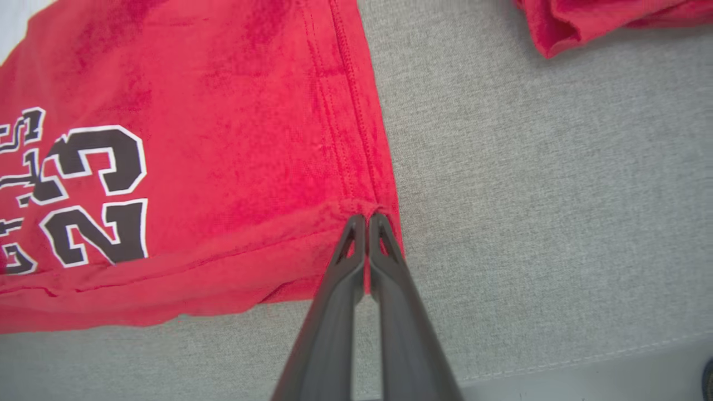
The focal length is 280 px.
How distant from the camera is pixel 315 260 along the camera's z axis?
5.68 inches

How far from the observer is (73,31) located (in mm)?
161

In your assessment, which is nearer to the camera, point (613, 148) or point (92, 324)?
point (613, 148)

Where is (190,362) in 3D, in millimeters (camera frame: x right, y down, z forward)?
(-113, 112, 182)

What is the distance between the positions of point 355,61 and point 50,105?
207mm

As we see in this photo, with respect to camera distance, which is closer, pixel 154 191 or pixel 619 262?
pixel 619 262

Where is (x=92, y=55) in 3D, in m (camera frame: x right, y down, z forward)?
(-0.172, -0.093, 0.169)

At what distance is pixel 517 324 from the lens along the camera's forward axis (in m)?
0.15

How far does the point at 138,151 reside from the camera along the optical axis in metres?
0.17

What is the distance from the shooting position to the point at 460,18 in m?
0.15

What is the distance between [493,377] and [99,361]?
0.908ft

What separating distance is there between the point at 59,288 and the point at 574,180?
327 mm

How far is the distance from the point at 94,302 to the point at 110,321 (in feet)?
0.08

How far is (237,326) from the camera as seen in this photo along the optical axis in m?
0.17

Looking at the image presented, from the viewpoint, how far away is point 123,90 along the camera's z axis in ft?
0.56

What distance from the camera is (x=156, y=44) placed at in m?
0.17

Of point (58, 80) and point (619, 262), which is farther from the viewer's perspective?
point (58, 80)

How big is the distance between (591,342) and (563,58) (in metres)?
0.16

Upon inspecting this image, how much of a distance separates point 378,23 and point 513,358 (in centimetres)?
21.5

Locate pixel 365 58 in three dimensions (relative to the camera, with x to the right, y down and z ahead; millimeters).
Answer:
(5, -82, 158)

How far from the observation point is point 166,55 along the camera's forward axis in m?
0.17
